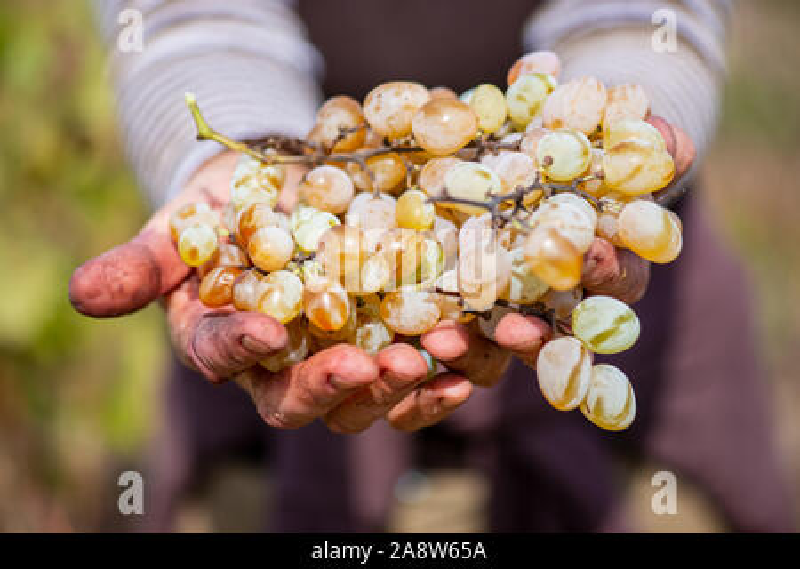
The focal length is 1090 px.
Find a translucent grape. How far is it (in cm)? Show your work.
Pixel: (564, 372)
Edges: (562, 336), (566, 409)
Span in pixels = sqrt((566 - 562)^2 + (409 - 336)^2) = 73 px
Real span ≈ 2.3 cm
Depth = focal length * real span / span in pixels = 1090 * 2.3 / 73 = 34.3 cm
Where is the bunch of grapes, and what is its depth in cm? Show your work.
Pixel: (448, 223)
Edges: (175, 233), (676, 216)
Span in pixels = sqrt((676 - 175)^2 + (233 - 216)^2) = 501 px
Real span ≈ 16.4 cm
Depth = focal length * real span / span in pixels = 1090 * 16.4 / 501 = 35.7 cm
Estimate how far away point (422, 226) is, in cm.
35.6
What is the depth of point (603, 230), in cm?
35.9
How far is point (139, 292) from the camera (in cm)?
38.3
